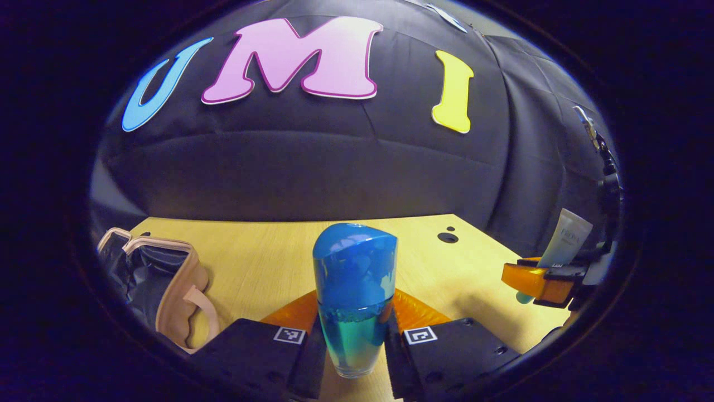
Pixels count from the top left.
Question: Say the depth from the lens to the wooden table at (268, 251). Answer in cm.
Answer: 32.0 cm or so.

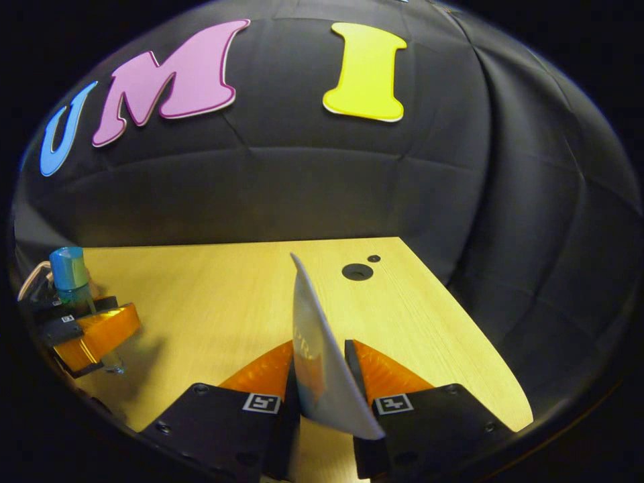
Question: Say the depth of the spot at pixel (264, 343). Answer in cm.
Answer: 22.7 cm or so.

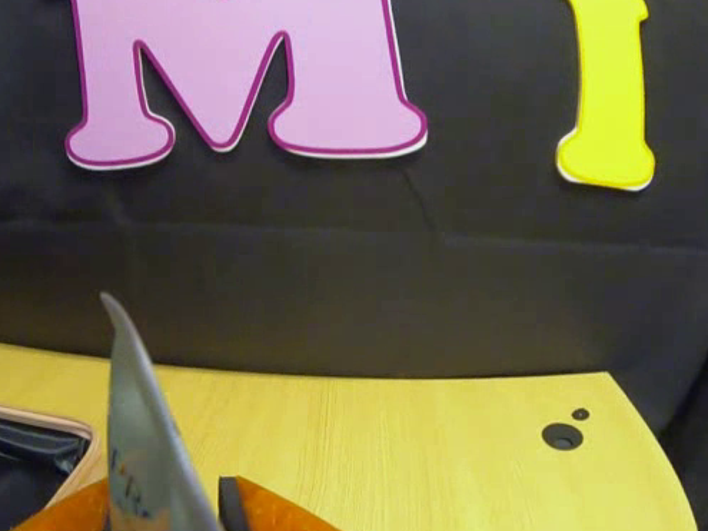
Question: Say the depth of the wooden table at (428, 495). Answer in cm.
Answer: 40.2 cm or so.

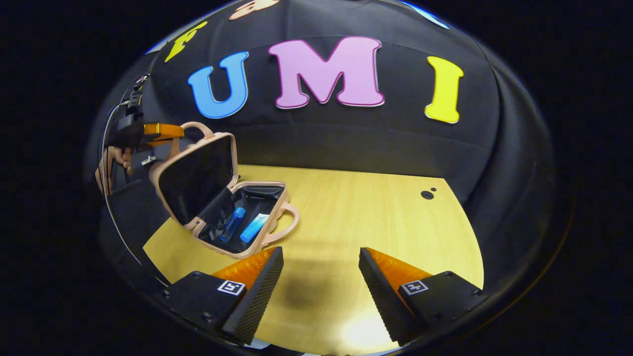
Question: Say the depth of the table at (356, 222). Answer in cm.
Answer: 44.2 cm or so.

